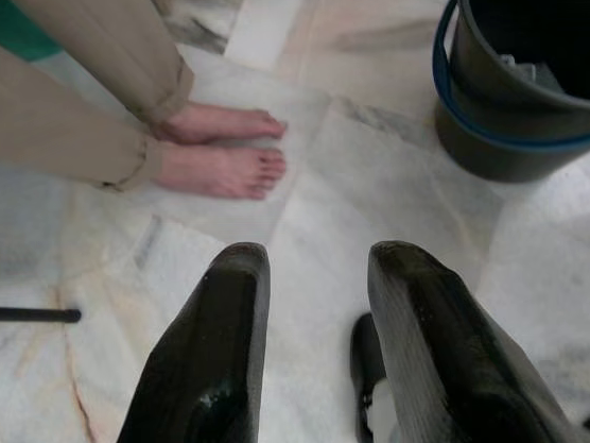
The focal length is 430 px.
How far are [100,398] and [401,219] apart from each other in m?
0.56

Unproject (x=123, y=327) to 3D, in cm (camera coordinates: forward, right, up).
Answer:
(72.3, -28.4, -17.6)

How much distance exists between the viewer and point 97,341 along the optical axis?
0.72 metres

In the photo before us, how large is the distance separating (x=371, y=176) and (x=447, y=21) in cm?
25.3

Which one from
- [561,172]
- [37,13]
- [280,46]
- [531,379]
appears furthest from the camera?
[280,46]

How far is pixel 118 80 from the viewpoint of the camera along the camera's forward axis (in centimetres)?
58.8

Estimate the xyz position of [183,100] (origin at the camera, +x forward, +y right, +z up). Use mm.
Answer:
(678, -173, 187)

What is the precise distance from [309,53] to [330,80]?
0.07m

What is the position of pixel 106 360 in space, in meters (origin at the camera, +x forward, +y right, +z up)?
(0.715, -0.309, -0.228)

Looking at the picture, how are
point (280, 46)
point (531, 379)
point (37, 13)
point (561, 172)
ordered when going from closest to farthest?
point (531, 379), point (37, 13), point (561, 172), point (280, 46)

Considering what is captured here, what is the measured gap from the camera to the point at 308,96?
78.6cm

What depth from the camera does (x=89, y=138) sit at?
524 mm

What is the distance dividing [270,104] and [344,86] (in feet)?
0.45

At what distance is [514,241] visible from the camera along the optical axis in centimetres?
67.7

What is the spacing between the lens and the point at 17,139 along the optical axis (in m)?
0.45

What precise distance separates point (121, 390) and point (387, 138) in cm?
60.1

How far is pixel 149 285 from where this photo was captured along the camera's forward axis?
0.73 meters

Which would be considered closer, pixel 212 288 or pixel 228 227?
pixel 212 288

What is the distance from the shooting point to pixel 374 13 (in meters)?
0.82

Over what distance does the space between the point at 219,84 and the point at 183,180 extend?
0.22 meters

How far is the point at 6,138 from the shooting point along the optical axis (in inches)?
17.24

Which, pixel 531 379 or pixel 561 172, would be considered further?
pixel 561 172

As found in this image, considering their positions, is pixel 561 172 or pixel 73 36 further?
pixel 561 172
